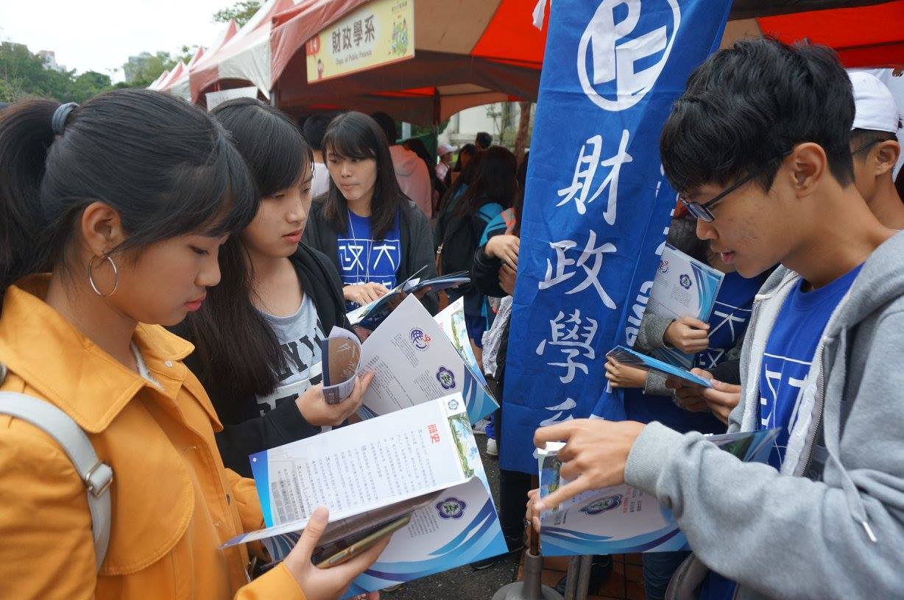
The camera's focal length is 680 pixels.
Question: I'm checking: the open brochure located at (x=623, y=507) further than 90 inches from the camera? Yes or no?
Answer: No.

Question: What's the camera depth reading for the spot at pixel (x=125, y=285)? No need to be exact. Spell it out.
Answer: Thirty-one inches.

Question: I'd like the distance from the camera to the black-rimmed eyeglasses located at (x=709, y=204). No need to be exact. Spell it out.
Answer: Thirty-six inches.

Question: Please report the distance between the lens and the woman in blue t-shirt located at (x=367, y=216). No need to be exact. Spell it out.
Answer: Seventy-nine inches.

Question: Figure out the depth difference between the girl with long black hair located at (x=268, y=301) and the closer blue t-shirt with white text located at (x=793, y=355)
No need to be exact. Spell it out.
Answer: Thirteen inches.

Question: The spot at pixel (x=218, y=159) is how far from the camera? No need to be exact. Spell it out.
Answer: Thirty-two inches.

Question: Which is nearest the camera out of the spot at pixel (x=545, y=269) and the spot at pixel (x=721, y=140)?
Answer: The spot at pixel (x=721, y=140).

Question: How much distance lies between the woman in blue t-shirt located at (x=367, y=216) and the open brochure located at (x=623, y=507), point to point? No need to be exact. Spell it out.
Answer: Fifty-one inches.

